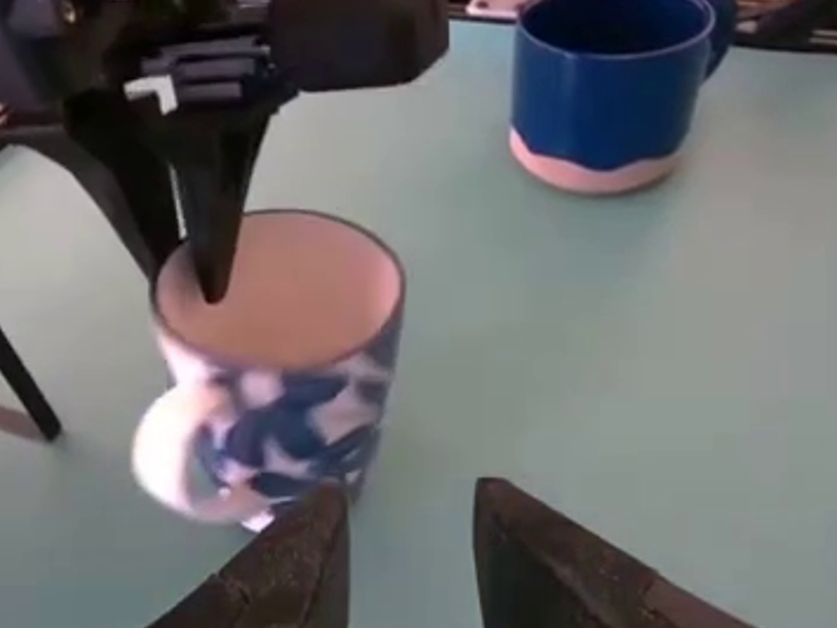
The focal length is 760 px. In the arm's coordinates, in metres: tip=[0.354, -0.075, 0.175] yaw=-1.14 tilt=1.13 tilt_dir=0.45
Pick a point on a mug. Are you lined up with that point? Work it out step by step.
Mug: at (600, 111)
Going straight down, the gripper lands: below the image
Gap right in the image ≈ 0.125 m
Gap up in the image ≈ 0.324 m
Image right, in the arm's axes = (cos(yaw), sin(yaw)) = (cos(-1.14), sin(-1.14)) = (0.418, -0.909)
Image up, in the arm's axes = (-sin(yaw), cos(yaw)) = (0.909, 0.418)
Move = gap right × image right + gap up × image up = 0.125 × (0.418, -0.909) + 0.324 × (0.909, 0.418) = (0.347, 0.022) m
New position = tip + move = (0.354, -0.075) + (0.347, 0.022) = (0.701, -0.053) m
Length of the move = √(0.347² + 0.022²) = 0.348 m
Lined up (within 0.02 m)? 0.348 ≥ 0.02, so no
